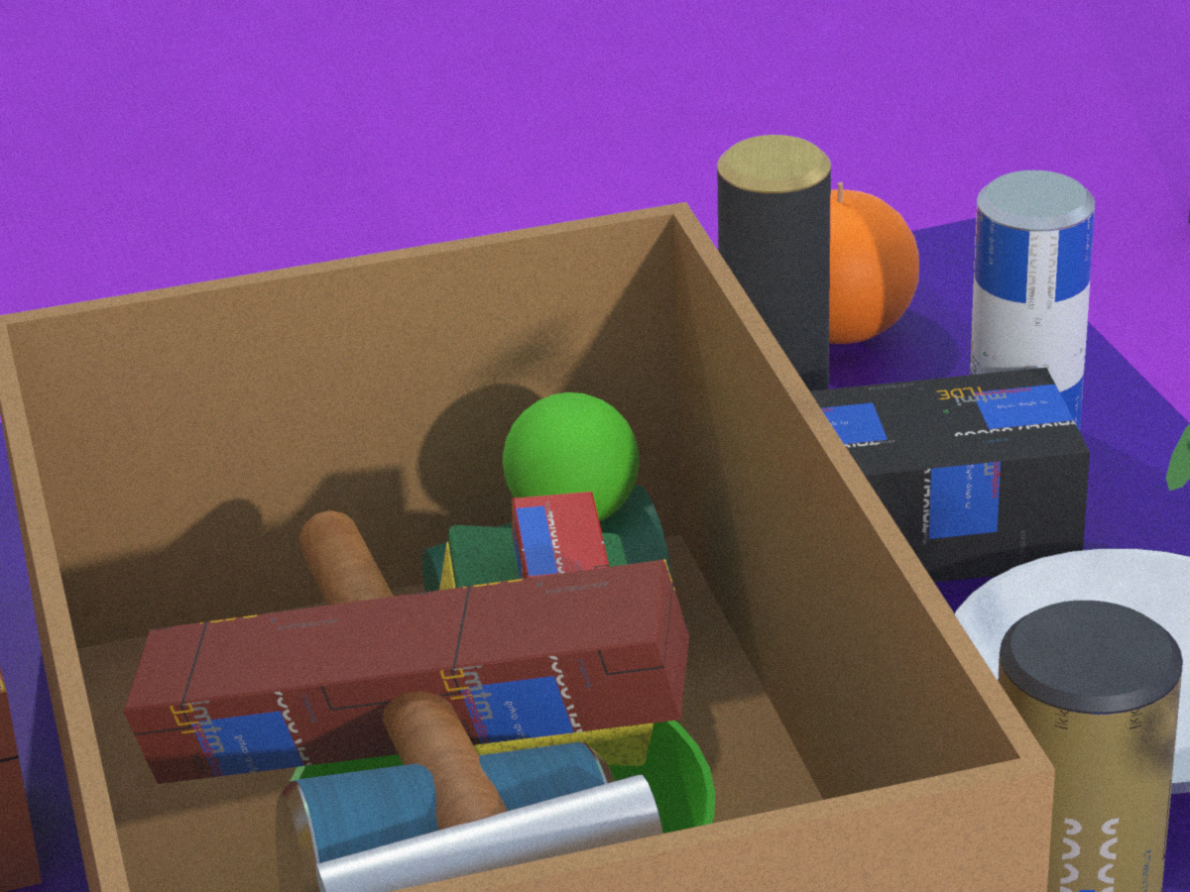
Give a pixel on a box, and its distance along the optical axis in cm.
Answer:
(970, 466), 127.7 cm

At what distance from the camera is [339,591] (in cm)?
113.2

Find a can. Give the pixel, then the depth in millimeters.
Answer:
(1100, 736), 1047 millimeters

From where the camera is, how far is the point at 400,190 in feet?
10.002

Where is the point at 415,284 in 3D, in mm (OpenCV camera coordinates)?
(-76, -68, 1235)

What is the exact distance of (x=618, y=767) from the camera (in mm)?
1156

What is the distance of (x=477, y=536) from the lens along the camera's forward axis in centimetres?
116.4

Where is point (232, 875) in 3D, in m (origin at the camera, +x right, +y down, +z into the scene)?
(-0.143, 0.170, 1.157)

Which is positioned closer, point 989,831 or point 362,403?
point 989,831

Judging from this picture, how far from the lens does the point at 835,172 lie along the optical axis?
3.048 metres

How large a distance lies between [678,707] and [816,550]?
0.119 meters

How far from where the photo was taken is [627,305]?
127.0cm

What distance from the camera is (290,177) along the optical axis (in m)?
3.081

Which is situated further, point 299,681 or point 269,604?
point 269,604

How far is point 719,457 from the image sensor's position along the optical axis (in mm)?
1249

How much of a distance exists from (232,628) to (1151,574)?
1.369 feet

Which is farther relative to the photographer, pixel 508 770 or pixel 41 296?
pixel 41 296

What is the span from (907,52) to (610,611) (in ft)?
7.634

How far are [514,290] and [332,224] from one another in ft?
5.792
